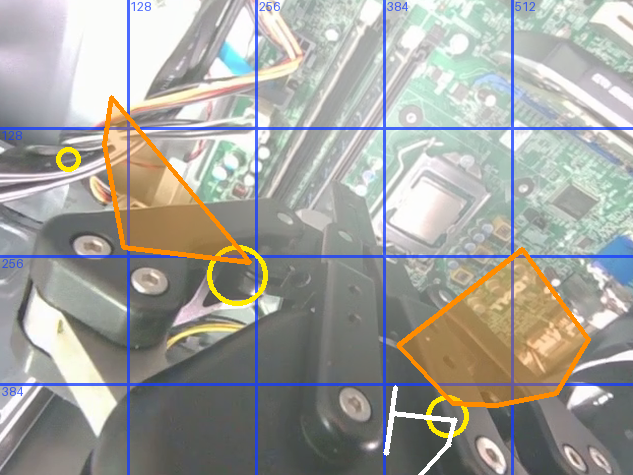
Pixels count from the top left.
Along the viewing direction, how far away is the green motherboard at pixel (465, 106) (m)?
0.200 meters
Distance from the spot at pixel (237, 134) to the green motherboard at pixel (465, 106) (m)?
0.113 meters
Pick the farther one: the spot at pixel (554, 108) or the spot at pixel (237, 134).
the spot at pixel (237, 134)
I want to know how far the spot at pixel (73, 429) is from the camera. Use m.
0.223 meters
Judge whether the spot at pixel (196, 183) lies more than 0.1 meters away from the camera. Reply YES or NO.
YES
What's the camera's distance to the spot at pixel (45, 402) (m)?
0.212 meters
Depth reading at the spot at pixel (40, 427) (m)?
0.211 meters
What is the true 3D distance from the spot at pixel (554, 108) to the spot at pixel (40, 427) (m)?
0.287 meters
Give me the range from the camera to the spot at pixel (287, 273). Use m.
0.114 meters
